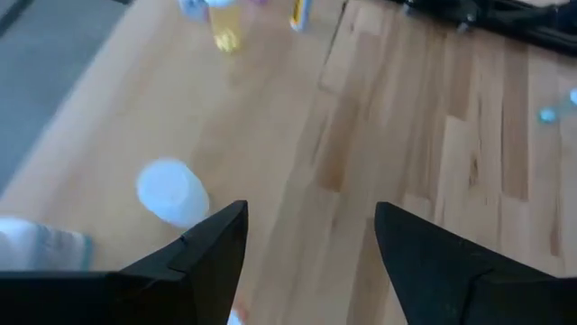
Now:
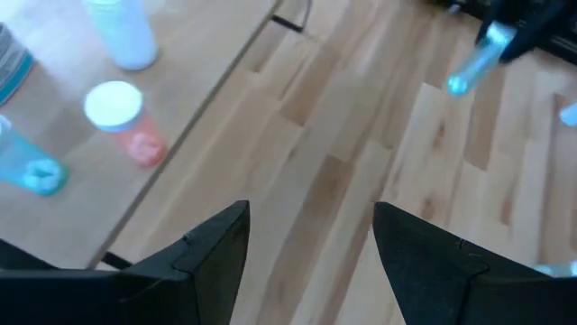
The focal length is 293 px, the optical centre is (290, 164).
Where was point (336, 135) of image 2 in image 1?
[373, 195]
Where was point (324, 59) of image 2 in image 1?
[344, 111]
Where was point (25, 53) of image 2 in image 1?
[84, 241]
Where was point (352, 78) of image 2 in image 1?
[376, 127]
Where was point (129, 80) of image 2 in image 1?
hidden
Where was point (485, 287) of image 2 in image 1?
on the gripper
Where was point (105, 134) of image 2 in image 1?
hidden
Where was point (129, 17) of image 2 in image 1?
[190, 202]
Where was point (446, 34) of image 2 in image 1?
[461, 57]
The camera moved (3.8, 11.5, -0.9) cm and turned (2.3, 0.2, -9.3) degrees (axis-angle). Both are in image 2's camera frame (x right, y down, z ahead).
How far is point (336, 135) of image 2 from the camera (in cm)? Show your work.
Same point in image 1: (373, 195)
Lens distortion: small
Without the rotation = (373, 195) rotated by (-2.3, -0.2, 9.3) degrees = (365, 220)
Parallax in y = 220 - 135 = 85 px
Pixels from centre = 220 - 164 = 56 px
Depth = (focal length * move down - pixels from centre * move ahead) / parallax = (293 * 11.5 - 56 * (-0.9)) / 85 = (3369.5 - (-50.4)) / 85 = 3419.9 / 85 = 40.2 cm
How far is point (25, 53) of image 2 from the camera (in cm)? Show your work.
Same point in image 1: (84, 241)
Lens distortion: small
Without the rotation = (84, 241) rotated by (-2.3, -0.2, 9.3) degrees = (70, 219)
Parallax in y = 219 - 53 = 166 px
Pixels from centre = 219 - 164 = 55 px
Depth = (focal length * move down - pixels from centre * move ahead) / parallax = (293 * 11.5 - 55 * (-0.9)) / 166 = (3369.5 - (-49.5)) / 166 = 3419 / 166 = 20.6 cm
